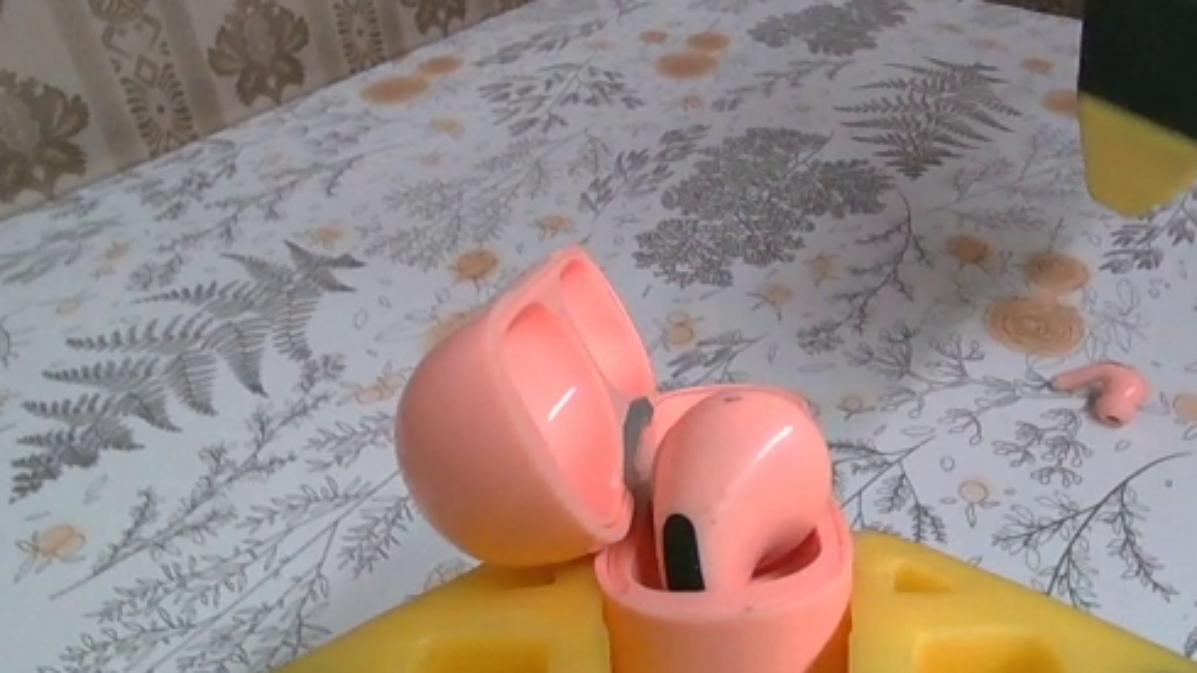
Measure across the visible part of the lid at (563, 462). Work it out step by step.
Real size ≈ 2.0 cm
Endpoints: (464, 325), (618, 537)
Size in pixels = sqrt((618 - 464)^2 + (537 - 325)^2) = 262 px
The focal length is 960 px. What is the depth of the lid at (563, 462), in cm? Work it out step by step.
Distance from the camera = focal length * real size / size in pixels = 960 * 2.0 / 262 = 7.3 cm
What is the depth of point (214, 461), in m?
0.33
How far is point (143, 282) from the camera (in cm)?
42.1
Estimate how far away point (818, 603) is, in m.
0.07
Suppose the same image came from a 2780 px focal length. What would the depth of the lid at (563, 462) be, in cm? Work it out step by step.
Distance from the camera = focal length * real size / size in pixels = 2780 * 2.0 / 262 = 21.2 cm
